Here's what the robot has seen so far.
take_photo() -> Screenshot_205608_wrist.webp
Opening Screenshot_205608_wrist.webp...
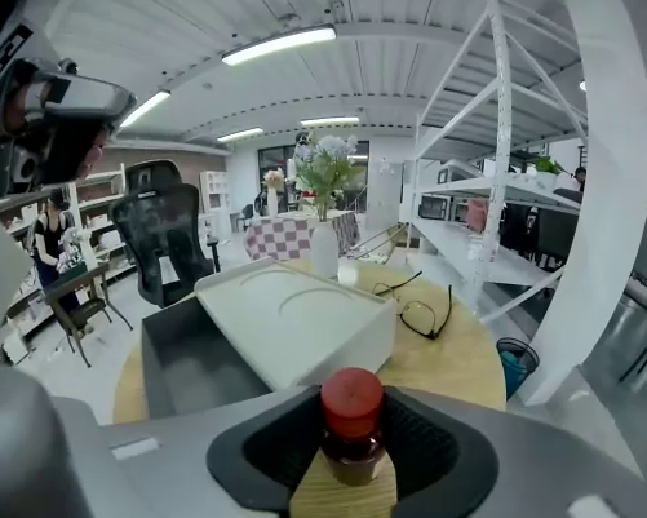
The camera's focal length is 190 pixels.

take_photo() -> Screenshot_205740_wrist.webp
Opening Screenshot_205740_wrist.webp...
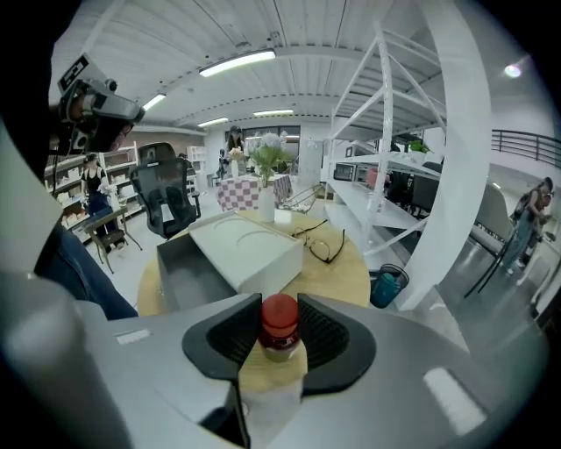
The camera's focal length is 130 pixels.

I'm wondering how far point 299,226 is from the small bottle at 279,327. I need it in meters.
I get 0.392 m.
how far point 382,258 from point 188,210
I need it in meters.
About 1.931 m, straight-line.
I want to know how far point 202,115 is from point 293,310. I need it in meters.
roughly 5.634 m
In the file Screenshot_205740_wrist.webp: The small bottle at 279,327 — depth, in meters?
Approximately 0.084 m.
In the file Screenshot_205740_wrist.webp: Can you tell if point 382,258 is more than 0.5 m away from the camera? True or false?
True
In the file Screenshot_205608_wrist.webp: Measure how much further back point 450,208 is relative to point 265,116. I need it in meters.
0.882 m.
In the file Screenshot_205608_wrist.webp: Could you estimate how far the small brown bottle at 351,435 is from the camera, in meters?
Roughly 0.071 m from the viewpoint.
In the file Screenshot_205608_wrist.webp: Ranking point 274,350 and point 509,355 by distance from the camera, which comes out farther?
point 509,355
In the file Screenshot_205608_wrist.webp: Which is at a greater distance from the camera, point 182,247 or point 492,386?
Point 182,247, by depth.
